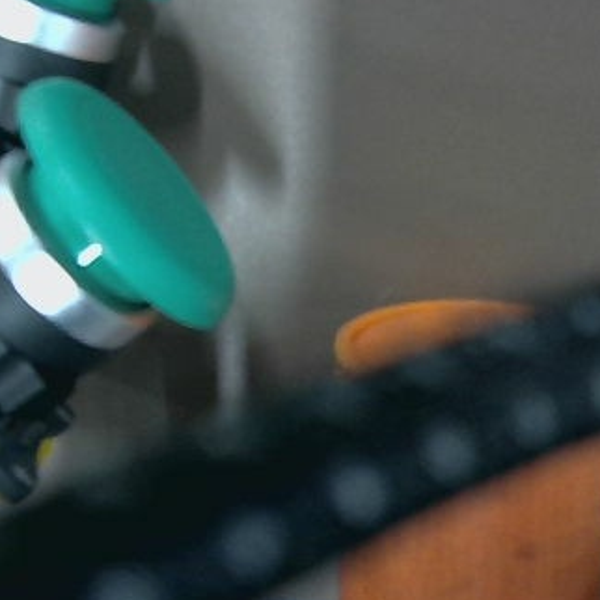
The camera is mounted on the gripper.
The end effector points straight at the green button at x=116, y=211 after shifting 3.8 centimetres left and 6.9 centimetres up.
